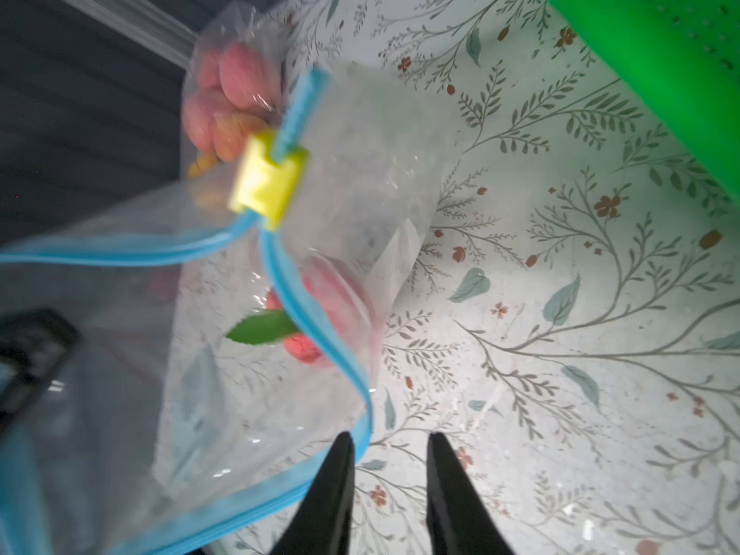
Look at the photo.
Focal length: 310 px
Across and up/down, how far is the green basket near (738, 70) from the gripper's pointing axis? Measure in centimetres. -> 17.0 centimeters to the right and 10.3 centimeters up
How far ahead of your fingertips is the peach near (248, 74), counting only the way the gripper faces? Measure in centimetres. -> 35.7 centimeters
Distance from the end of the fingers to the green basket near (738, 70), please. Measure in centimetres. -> 23.2 centimeters
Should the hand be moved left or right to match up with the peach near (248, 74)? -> left
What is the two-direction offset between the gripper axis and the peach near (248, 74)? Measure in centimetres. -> 17.3 centimeters to the left and 11.9 centimeters up
